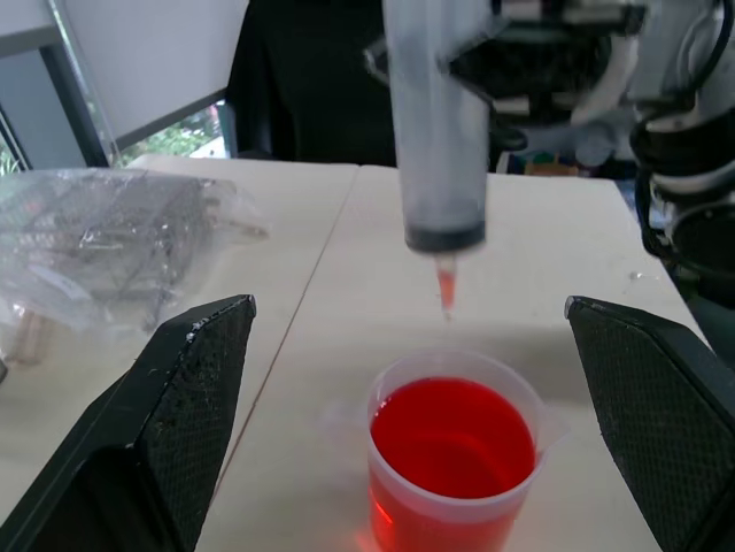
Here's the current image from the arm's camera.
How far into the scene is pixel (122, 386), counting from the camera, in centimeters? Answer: 6.3 cm.
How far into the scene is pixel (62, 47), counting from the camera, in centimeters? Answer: 80.8 cm.
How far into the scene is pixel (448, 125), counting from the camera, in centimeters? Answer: 22.2 cm.
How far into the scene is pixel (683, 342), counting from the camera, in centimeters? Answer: 6.9 cm.
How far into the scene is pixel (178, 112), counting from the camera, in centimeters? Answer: 106.2 cm.
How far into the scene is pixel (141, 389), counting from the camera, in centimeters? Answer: 6.2 cm.
